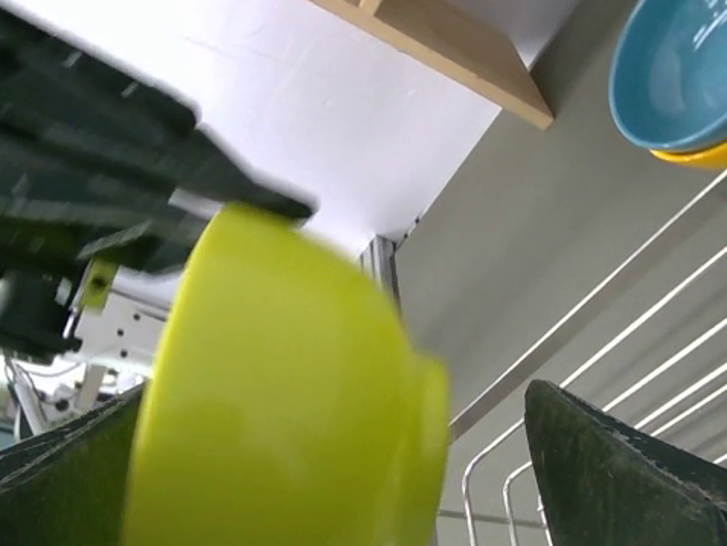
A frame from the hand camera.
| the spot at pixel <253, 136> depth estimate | 80 centimetres |
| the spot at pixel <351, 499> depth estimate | 11 centimetres |
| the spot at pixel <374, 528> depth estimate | 11 centimetres |
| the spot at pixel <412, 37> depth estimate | 53 centimetres |
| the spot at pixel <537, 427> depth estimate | 14 centimetres |
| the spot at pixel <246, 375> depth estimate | 10 centimetres |
